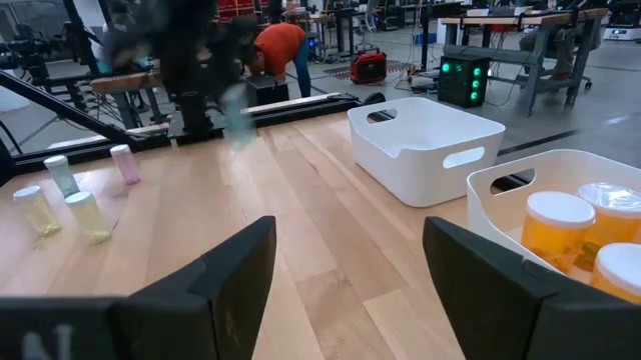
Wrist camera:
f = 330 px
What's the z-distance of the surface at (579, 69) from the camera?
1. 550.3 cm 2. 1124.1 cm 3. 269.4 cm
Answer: 3.
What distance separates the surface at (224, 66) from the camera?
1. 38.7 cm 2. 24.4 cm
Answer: 1.
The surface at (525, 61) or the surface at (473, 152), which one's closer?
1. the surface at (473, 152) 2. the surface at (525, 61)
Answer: 1.
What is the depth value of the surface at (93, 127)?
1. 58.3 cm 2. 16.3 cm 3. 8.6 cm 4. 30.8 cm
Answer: 1.
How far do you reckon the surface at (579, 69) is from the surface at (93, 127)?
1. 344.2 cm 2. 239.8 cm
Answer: 1.
